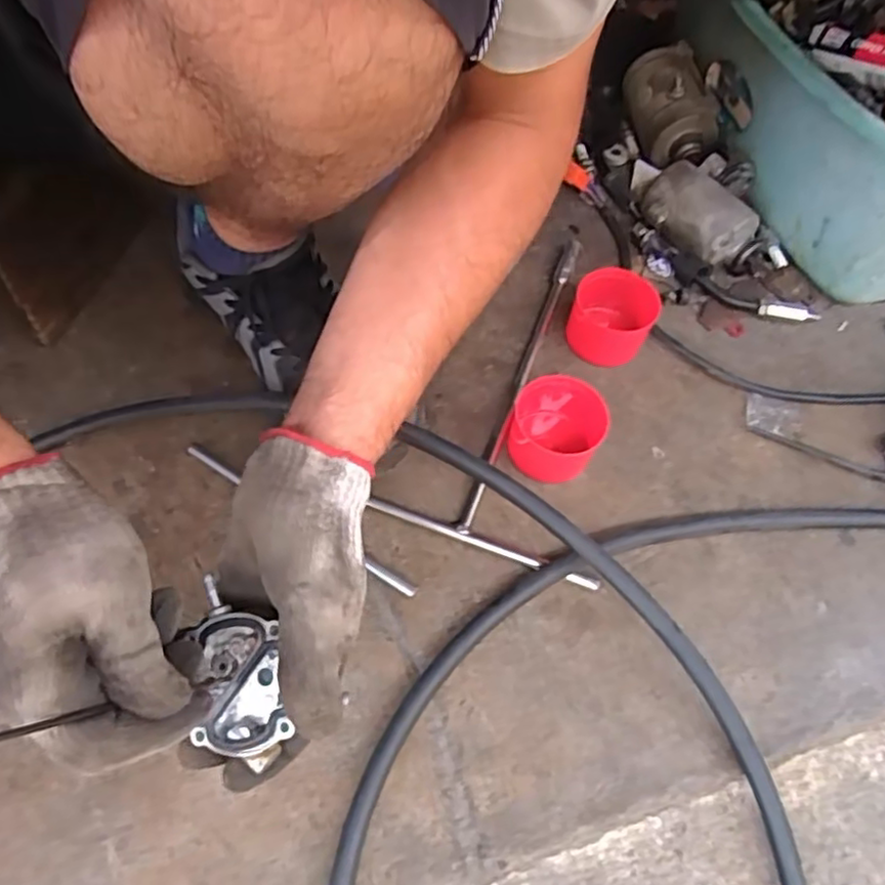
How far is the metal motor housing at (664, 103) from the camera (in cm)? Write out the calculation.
Edge pixels: (650, 50), (694, 161)
Physical size ≈ 11.6 cm
Size in pixels = sqrt((694 - 650)^2 + (161 - 50)^2) = 119 px
Focal length ≈ 680 px
Depth = focal length * physical size / size in pixels = 680 * 11.6 / 119 = 66.3 cm
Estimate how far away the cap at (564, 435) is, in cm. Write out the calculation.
Edge pixels: (557, 374), (557, 483)
Physical size ≈ 8.0 cm
Size in pixels = 483 - 374 = 109 px
Depth = focal length * physical size / size in pixels = 680 * 8.0 / 109 = 49.9 cm
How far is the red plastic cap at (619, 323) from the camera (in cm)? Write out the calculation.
Edge pixels: (613, 267), (613, 367)
Physical size ≈ 8.3 cm
Size in pixels = 367 - 267 = 100 px
Depth = focal length * physical size / size in pixels = 680 * 8.3 / 100 = 56.4 cm
